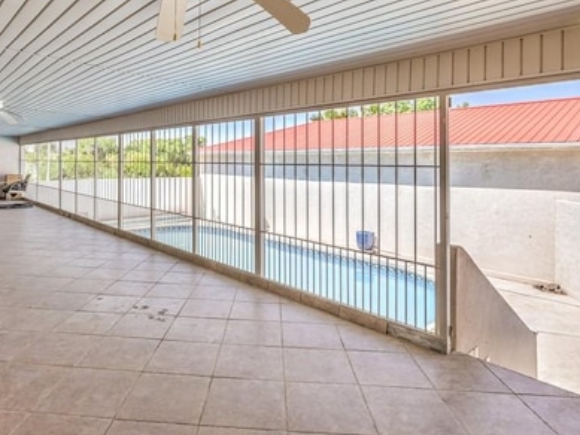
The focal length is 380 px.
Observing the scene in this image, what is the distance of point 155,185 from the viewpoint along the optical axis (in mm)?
6673

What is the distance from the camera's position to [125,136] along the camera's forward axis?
282 inches

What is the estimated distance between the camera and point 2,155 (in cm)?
1239

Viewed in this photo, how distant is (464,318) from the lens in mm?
3539

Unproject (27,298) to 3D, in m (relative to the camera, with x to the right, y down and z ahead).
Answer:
(-2.84, 0.87, 3.86)

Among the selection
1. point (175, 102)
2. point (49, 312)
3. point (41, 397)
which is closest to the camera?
point (41, 397)

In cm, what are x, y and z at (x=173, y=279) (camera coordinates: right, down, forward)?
(-154, 79, 489)

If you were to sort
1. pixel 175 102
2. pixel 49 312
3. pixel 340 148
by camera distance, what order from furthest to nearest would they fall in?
1. pixel 175 102
2. pixel 340 148
3. pixel 49 312

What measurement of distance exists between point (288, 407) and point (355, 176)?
8.51 ft

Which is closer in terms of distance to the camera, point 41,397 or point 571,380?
point 41,397

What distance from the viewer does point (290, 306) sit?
4257mm

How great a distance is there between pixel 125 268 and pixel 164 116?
8.36ft

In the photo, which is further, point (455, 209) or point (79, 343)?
point (455, 209)

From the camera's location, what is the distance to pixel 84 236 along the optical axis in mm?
7344

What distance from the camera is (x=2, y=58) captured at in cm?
323

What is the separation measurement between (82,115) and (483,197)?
25.3 ft

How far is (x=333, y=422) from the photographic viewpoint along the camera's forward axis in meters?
2.38

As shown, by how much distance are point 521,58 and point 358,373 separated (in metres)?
2.54

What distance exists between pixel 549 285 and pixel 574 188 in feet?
5.36

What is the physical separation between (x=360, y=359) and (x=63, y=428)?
2.09 m

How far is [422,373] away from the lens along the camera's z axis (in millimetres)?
3071

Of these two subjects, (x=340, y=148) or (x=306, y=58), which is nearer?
(x=306, y=58)

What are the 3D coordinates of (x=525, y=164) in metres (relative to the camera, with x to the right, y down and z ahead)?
(3.55, -0.86, 6.33)
